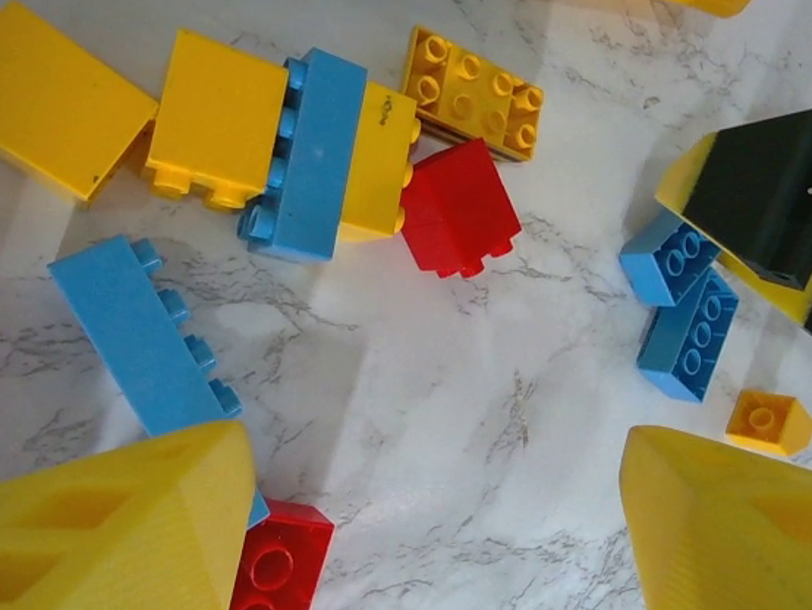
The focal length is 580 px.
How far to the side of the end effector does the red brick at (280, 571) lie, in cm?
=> Left: 4.9 cm
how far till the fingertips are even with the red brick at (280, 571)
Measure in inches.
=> 1.6 in
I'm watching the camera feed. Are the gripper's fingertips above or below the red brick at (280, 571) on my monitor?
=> Above
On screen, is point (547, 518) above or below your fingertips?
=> Below
